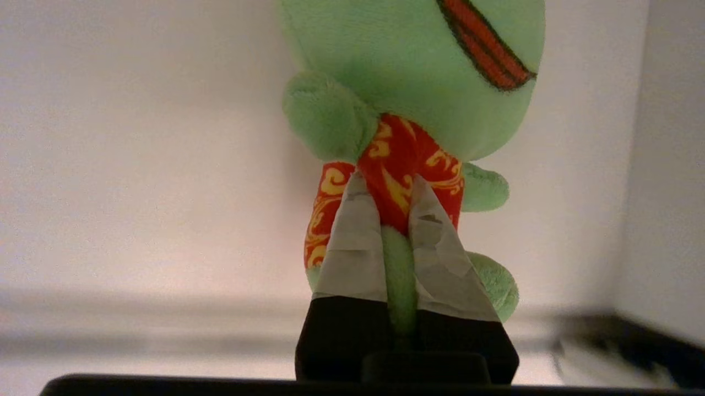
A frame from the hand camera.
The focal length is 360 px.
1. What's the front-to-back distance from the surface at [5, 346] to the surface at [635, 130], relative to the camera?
roughly 8.0 centimeters
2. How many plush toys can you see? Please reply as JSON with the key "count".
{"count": 1}
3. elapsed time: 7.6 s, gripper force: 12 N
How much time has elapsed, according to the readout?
7.6 s
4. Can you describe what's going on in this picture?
A green plush toy in a patterned red outfit is seen in front of a pale, plain background. Two gripper fingers with whitish coverings and black bases reach up from the bottom edge toward its body. The top of the toy's head is cut off by the frame.
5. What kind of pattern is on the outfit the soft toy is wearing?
It has yellow swirls on a red background.
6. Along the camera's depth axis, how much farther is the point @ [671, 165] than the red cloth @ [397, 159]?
roughly 11.7 centimeters
